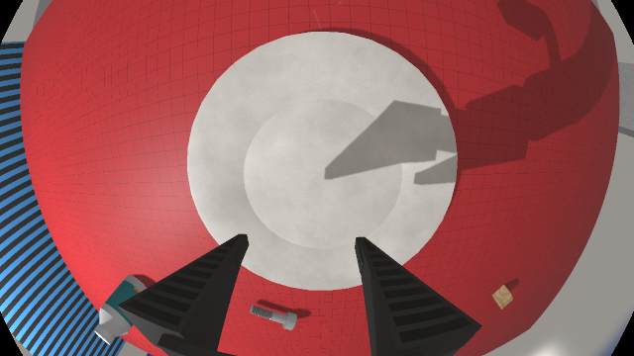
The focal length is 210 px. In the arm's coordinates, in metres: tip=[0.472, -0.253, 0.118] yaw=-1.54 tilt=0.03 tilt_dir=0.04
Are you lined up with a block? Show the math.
Block: at (502, 297)
Spot straight below the gripper: (305, 202)
Gap right in the image ≈ 0.315 m
Gap up in the image ≈ -0.177 m
Image right, in the arm's axes = (cos(yaw), sin(yaw)) = (cos(-1.54), sin(-1.54)) = (0.031, -1.000)
Image up, in the arm's axes = (-sin(yaw), cos(yaw)) = (1.000, 0.031)
Move = gap right × image right + gap up × image up = 0.315 × (0.031, -1.000) + (-0.177) × (1.000, 0.031) = (-0.167, -0.320) m
Target = tip + move = (0.472, -0.253) + (-0.167, -0.320) = (0.305, -0.573) m
Length of the move = √((-0.167)² + (-0.320)²) = 0.361 m
Lined up (within 0.02 m)? 0.361 ≥ 0.02, so no
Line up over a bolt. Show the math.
Bolt: at (278, 317)
Spot straight below the gripper: (305, 202)
Gap right in the image ≈ -0.035 m
Gap up in the image ≈ -0.152 m
Image right, in the arm's axes = (cos(yaw), sin(yaw)) = (cos(-1.54), sin(-1.54)) = (0.031, -1.000)
Image up, in the arm's axes = (-sin(yaw), cos(yaw)) = (1.000, 0.031)
Move = gap right × image right + gap up × image up = -0.035 × (0.031, -1.000) + (-0.152) × (1.000, 0.031) = (-0.153, 0.030) m
Target = tip + move = (0.472, -0.253) + (-0.153, 0.030) = (0.319, -0.223) m
Length of the move = √((-0.153)² + 0.030²) = 0.156 m
Lined up before the move (within 0.02 m)? 0.156 ≥ 0.02, so no
